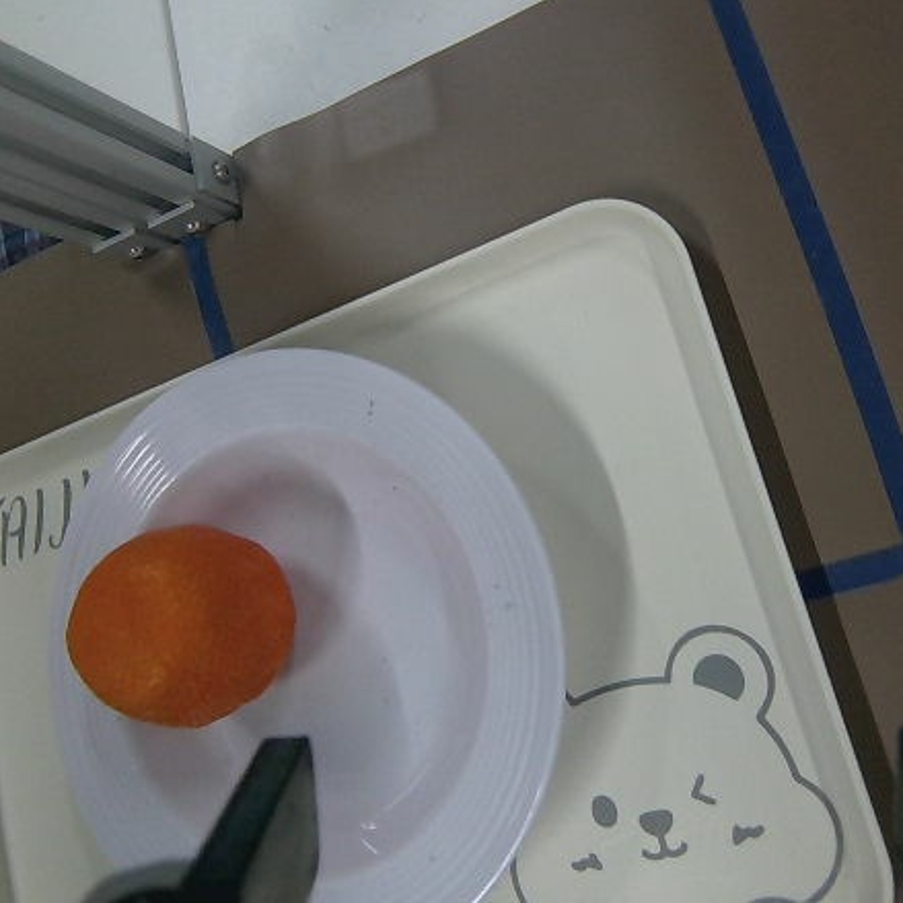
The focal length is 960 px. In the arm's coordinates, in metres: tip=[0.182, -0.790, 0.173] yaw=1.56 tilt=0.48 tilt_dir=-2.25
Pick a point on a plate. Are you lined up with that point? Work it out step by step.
Plate: pixel (422, 681)
Going straight down, the gripper lands at: (765, 667)
Gap right in the image ≈ -0.127 m
Gap up in the image ≈ -0.006 m
Image right, in the arm's axes = (cos(yaw), sin(yaw)) = (cos(1.56), sin(1.56)) = (0.011, 1.000)
Image up, in the arm's axes = (-sin(yaw), cos(yaw)) = (-1.000, 0.011)
Move = gap right × image right + gap up × image up = -0.127 × (0.011, 1.000) + (-0.006) × (-1.000, 0.011) = (0.005, -0.127) m
Goal = tip + move = (0.182, -0.790) + (0.005, -0.127) = (0.187, -0.917) m
Length of the move = √(0.005² + (-0.127)²) = 0.127 m
Lined up (within 0.02 m)? 0.127 ≥ 0.02, so no
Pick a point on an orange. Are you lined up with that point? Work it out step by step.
Orange: pixel (184, 616)
Going straight down, the gripper lands at: (765, 667)
Gap right in the image ≈ -0.178 m
Gap up in the image ≈ 0.020 m
Image right, in the arm's axes = (cos(yaw), sin(yaw)) = (cos(1.56), sin(1.56)) = (0.011, 1.000)
Image up, in the arm's axes = (-sin(yaw), cos(yaw)) = (-1.000, 0.011)
Move = gap right × image right + gap up × image up = -0.178 × (0.011, 1.000) + 0.020 × (-1.000, 0.011) = (-0.022, -0.178) m
Goal = tip + move = (0.182, -0.790) + (-0.022, -0.178) = (0.160, -0.968) m
Length of the move = √((-0.022)² + (-0.178)²) = 0.179 m
Lined up (within 0.02 m)? 0.179 ≥ 0.02, so no
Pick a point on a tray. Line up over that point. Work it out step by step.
Tray: pixel (704, 784)
Going straight down, the gripper lands at: (765, 667)
Gap right in the image ≈ -0.023 m
Gap up in the image ≈ -0.038 m
Image right, in the arm's axes = (cos(yaw), sin(yaw)) = (cos(1.56), sin(1.56)) = (0.011, 1.000)
Image up, in the arm's axes = (-sin(yaw), cos(yaw)) = (-1.000, 0.011)
Move = gap right × image right + gap up × image up = -0.023 × (0.011, 1.000) + (-0.038) × (-1.000, 0.011) = (0.038, -0.023) m
Goal = tip + move = (0.182, -0.790) + (0.038, -0.023) = (0.220, -0.813) m
Length of the move = √(0.038² + (-0.023)²) = 0.044 m
Already lined up (within 0.02 m)? 0.044 ≥ 0.02, so no
